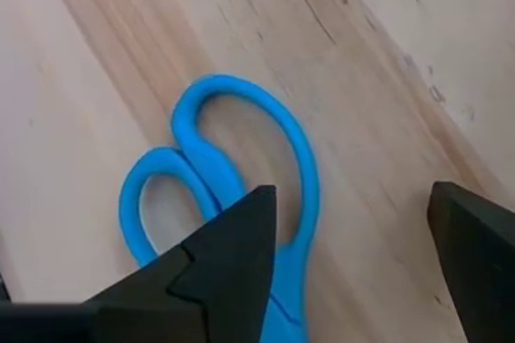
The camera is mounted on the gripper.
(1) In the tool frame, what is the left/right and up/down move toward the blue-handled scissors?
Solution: Left by 3.9 cm / up by 1.3 cm
